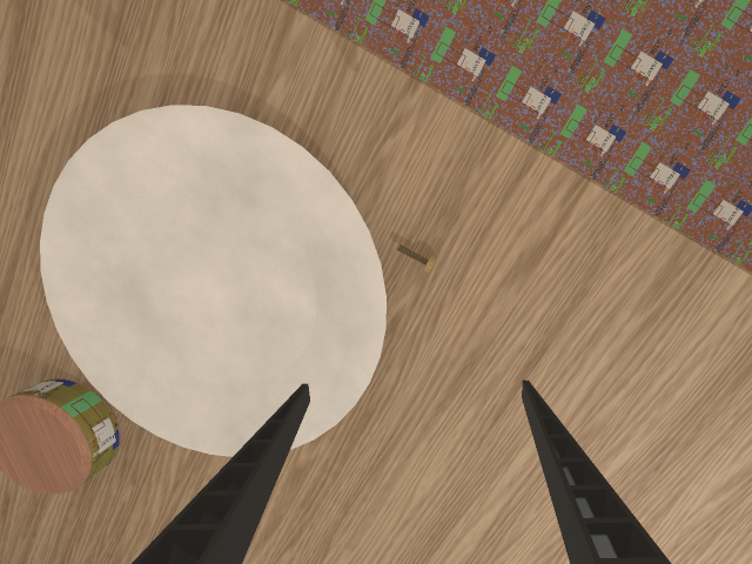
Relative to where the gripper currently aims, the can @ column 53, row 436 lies 27 centimeters to the left and 11 centimeters down.
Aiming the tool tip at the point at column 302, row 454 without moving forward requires 10 centimeters to the left and 14 centimeters down.
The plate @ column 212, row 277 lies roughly 20 centimeters from the fingertips.
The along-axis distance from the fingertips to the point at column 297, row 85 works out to 14 centimeters.
